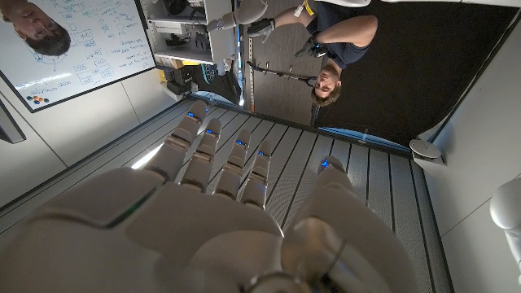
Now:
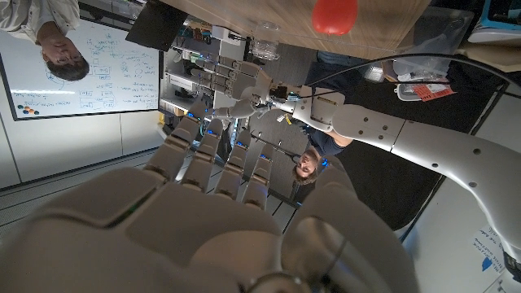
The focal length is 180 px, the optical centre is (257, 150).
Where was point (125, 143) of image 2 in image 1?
[138, 111]
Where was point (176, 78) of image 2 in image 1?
[161, 24]
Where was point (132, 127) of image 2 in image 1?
[138, 93]
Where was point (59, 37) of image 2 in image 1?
[23, 5]
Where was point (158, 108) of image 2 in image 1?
[155, 65]
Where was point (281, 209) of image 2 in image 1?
[302, 140]
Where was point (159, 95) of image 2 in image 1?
[152, 50]
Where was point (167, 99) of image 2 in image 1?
[161, 52]
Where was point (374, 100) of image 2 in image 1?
out of view
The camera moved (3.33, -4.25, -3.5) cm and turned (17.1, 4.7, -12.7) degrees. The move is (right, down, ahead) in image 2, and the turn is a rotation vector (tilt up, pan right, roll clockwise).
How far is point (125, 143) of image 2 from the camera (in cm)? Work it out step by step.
Same point in image 1: (138, 111)
Lens distortion: small
Without the rotation = (138, 111) rotated by (-17.1, -4.7, 12.7) degrees = (127, 137)
Shift in y = 137 − 143 = -6 px, too small to triangulate
Estimated depth ≈ 229.1 cm
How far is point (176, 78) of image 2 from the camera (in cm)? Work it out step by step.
Same point in image 1: (161, 24)
Lens distortion: small, but non-square pixels can throw off triangulation
Estimated depth ≈ 232.5 cm
